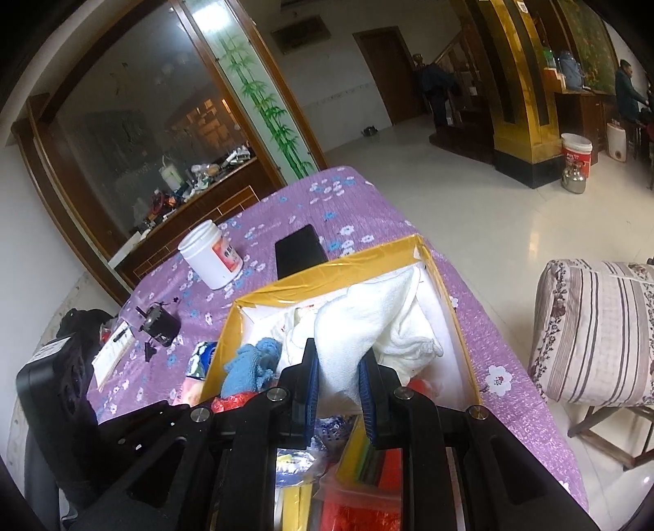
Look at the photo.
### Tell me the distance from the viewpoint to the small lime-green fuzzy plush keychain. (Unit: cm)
I don't see any small lime-green fuzzy plush keychain in this image.

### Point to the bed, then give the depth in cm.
I'd need a view that shows the bed, and this one doesn't.

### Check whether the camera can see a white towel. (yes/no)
Yes

